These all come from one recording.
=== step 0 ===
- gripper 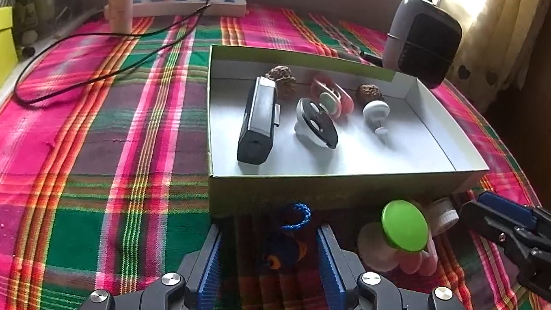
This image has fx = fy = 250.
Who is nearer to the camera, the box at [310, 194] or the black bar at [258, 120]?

the box

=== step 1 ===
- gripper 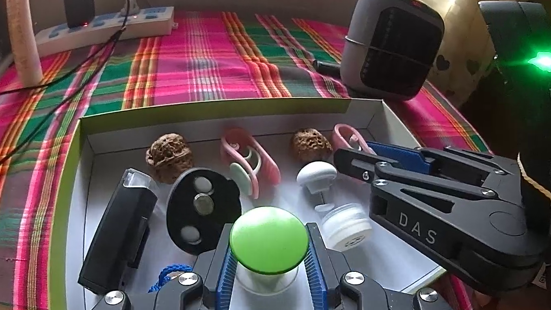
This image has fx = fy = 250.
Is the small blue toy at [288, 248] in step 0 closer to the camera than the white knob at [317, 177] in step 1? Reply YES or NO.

YES

